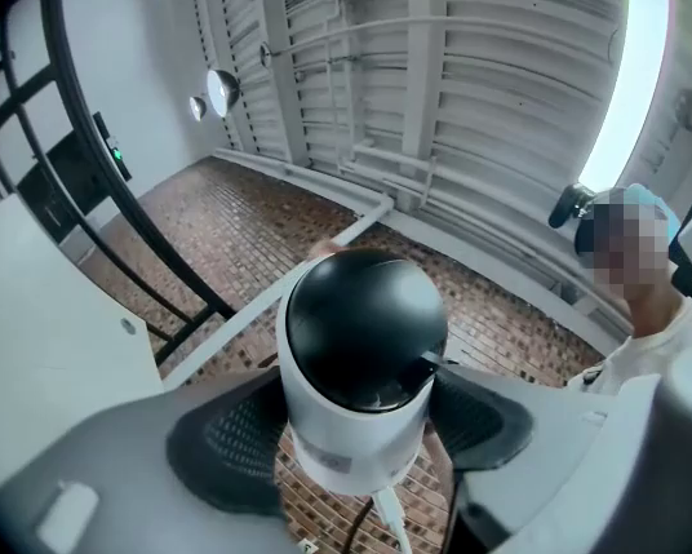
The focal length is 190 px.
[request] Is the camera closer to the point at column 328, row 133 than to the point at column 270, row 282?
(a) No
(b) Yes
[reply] (a)
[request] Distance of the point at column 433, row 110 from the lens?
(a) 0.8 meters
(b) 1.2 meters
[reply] (b)
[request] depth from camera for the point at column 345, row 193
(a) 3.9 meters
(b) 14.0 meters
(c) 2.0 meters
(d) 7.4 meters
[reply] (c)
